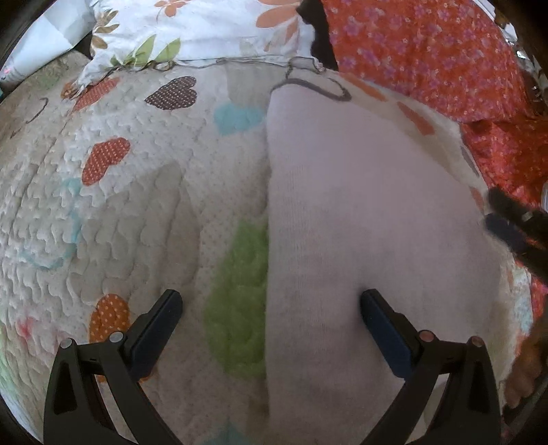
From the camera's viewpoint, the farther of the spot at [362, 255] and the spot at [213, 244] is the spot at [213, 244].
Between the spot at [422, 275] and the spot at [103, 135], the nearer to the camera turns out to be the spot at [422, 275].
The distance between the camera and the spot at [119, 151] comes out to sixteen centimetres.
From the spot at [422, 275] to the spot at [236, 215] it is fourteen centimetres.
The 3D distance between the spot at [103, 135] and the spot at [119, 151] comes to five centimetres.
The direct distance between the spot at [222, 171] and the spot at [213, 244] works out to six centimetres.
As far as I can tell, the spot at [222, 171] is sixteen centimetres from the camera.
